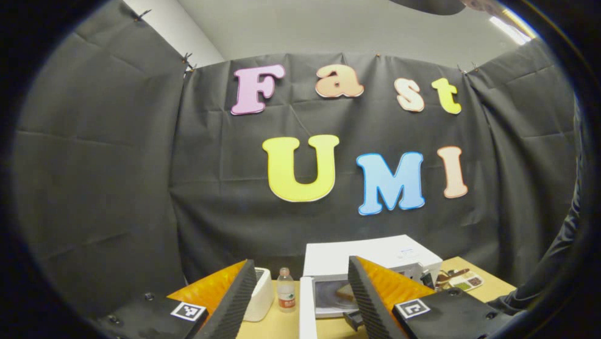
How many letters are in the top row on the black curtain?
Four letters
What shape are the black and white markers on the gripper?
The markers are square.
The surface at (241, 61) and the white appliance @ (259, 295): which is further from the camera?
the surface at (241, 61)
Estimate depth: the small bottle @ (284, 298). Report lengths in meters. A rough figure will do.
0.55 m
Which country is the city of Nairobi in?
Nairobi is in Kenya.
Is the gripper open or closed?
The gripper is open.
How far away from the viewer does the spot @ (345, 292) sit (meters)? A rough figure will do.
0.58 m
